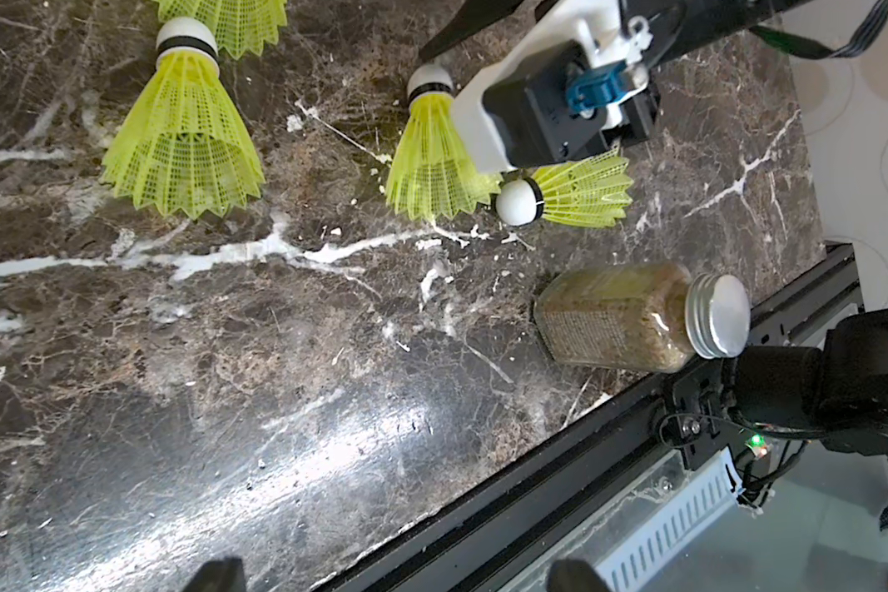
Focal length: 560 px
[INFO] the jar near (620, 315) real width: 5.8 centimetres
[INFO] measured depth of the jar near (620, 315): 32.0 centimetres
[INFO] the neon yellow-green shuttlecock near (437, 183) depth estimate: 32.9 centimetres
